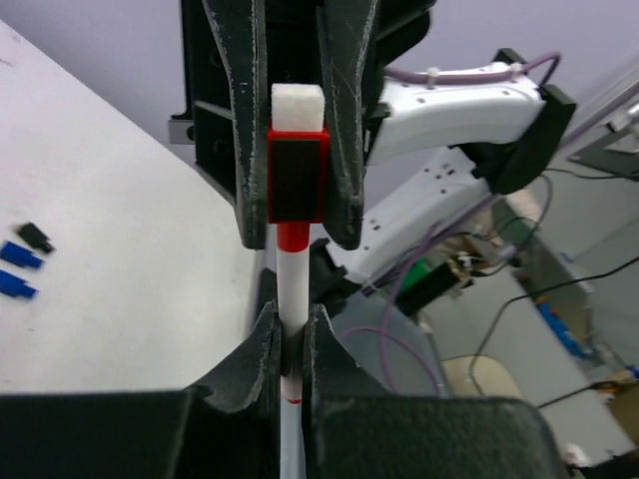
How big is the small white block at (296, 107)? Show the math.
Physical span ≈ 1.1 cm
Edges: (272, 107), (323, 107)
Span in the image = 323 - 272 = 51 px
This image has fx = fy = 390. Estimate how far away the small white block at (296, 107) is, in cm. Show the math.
Distance = focal length * physical span / span in the image = 390 * 1.1 / 51 = 8.4 cm
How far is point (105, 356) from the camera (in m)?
0.35
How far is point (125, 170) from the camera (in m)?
0.54
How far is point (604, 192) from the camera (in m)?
2.27
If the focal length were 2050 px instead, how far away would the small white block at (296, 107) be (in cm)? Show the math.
Distance = focal length * physical span / span in the image = 2050 * 1.1 / 51 = 44.2 cm
